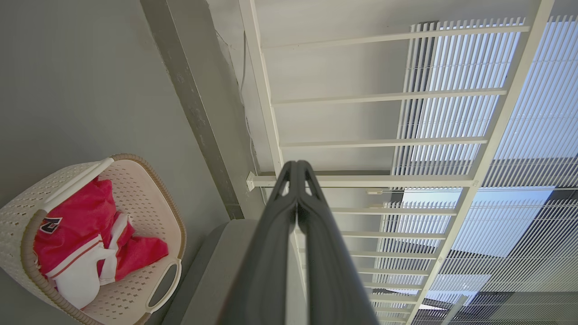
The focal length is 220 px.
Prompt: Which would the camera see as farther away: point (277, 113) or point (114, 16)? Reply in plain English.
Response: Of the two, point (277, 113) and point (114, 16), the farther is point (277, 113).

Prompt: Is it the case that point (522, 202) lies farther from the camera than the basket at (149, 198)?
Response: Yes

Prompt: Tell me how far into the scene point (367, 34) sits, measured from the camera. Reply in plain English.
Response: The camera sees point (367, 34) at a depth of 84.4 cm.

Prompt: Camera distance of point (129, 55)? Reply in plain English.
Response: Point (129, 55) lies at roughly 51.9 cm from the camera.

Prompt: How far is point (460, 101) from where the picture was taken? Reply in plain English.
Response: The distance from the camera to point (460, 101) is 77.2 cm.

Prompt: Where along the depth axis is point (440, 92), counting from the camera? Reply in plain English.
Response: Measured from the camera, point (440, 92) is 71.4 cm away.

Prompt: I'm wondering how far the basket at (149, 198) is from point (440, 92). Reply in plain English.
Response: In the real scene, point (440, 92) and the basket at (149, 198) are separated by 89.1 cm, point to point.

